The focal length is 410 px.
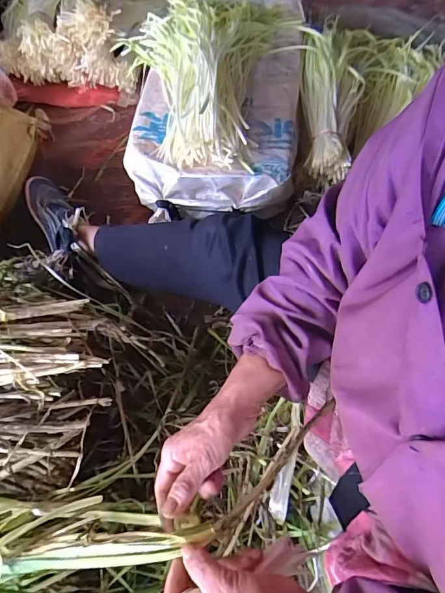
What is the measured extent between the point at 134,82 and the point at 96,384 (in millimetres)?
946

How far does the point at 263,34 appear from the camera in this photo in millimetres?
961

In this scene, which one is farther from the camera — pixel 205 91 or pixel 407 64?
pixel 407 64

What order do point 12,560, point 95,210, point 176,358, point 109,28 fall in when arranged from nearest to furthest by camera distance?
point 12,560, point 176,358, point 95,210, point 109,28

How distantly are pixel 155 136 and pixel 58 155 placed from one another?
371 millimetres

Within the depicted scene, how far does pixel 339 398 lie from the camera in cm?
32.3

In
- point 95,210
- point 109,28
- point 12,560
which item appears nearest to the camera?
point 12,560

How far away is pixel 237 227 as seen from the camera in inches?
23.01

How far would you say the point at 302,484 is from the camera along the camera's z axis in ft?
1.657

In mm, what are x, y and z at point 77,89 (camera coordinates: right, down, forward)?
(-423, -606, 1196)

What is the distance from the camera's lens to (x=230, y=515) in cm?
35.7

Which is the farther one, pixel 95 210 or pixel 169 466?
pixel 95 210

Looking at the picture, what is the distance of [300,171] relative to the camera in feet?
2.927

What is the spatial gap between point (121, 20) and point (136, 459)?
1.146m

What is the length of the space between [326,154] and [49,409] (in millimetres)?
685

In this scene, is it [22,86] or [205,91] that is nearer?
[205,91]

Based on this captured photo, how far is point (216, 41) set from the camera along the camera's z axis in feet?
2.692

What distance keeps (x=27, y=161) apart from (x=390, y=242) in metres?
0.962

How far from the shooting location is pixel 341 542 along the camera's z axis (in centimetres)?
43.3

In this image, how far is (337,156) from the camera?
2.682ft

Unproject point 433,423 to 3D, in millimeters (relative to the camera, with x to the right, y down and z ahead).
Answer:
(122, 74, 237)

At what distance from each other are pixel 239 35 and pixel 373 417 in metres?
0.893

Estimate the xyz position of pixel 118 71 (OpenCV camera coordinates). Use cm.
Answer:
(-29.0, -62.9, 114.4)
